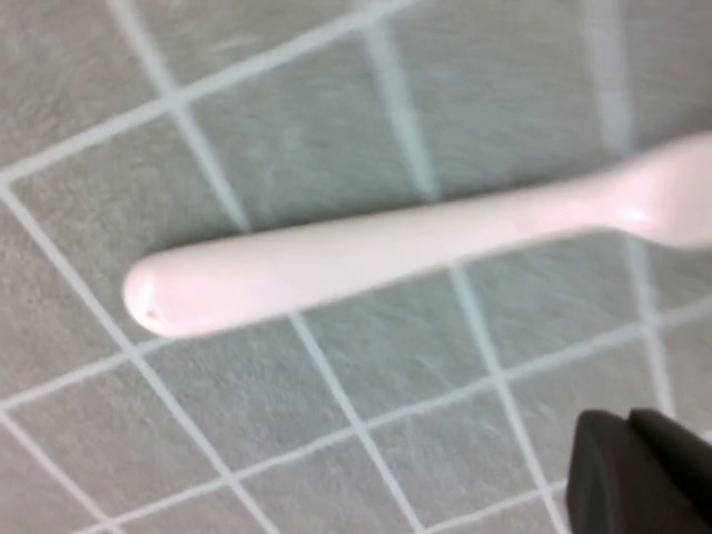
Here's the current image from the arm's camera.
- nearer the camera? the surface at (x=419, y=72) or the surface at (x=51, y=425)
= surface at (x=419, y=72)
- Identify the one closer to the camera: the surface at (x=520, y=258) or the surface at (x=186, y=166).
= surface at (x=186, y=166)
- What's the depth to the handle @ (x=367, y=250)? Answer in millimeters.
= 157
- How far does the surface at (x=356, y=235) lie from the point of view of this shot? Answer in millimeters.
= 155
- Is the gap between the camera and the surface at (x=629, y=309) smaller than 70 mm? Yes or no?
= no
- Estimate depth: the surface at (x=561, y=175). Answer in millimeters.
= 153
- If I drew a straight line from the surface at (x=561, y=175) to the handle @ (x=367, y=250), how long would it be? Answer in millimeters.
= 47
